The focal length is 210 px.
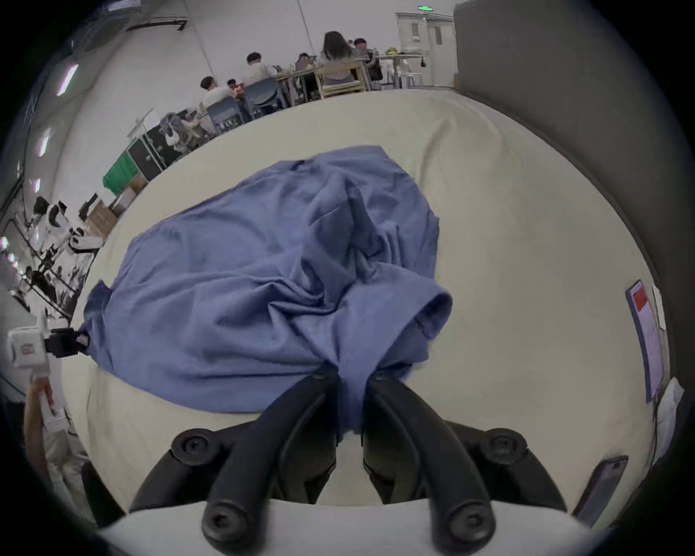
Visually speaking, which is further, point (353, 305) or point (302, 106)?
point (302, 106)

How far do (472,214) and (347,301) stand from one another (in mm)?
172

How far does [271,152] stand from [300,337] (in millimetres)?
437

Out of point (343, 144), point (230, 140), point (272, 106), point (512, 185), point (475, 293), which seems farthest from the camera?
point (272, 106)

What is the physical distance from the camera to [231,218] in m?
0.19

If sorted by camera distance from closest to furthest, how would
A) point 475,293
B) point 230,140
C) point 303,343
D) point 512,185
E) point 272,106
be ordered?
point 303,343 → point 475,293 → point 512,185 → point 230,140 → point 272,106

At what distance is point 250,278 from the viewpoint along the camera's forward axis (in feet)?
0.48

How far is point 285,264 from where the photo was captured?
0.15 meters

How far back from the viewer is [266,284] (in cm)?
13.9

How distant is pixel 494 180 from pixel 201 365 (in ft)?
1.27

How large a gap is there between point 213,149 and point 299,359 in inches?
38.86

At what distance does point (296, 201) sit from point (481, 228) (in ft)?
0.61

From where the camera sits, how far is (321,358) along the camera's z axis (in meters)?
0.12

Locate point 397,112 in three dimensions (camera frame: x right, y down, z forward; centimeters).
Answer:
(13.5, -44.2, 42.4)

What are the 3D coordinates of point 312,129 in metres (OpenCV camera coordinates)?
(-0.089, -0.382, 0.434)

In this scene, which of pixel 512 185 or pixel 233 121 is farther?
pixel 233 121

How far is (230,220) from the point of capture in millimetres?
193

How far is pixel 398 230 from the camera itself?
17.3 cm

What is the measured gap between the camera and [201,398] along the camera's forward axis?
0.11 metres

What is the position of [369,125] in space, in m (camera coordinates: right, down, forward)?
(0.049, -0.345, 0.381)

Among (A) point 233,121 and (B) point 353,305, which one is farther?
(A) point 233,121

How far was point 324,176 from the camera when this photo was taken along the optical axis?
0.22 meters

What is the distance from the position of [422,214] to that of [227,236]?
0.642ft
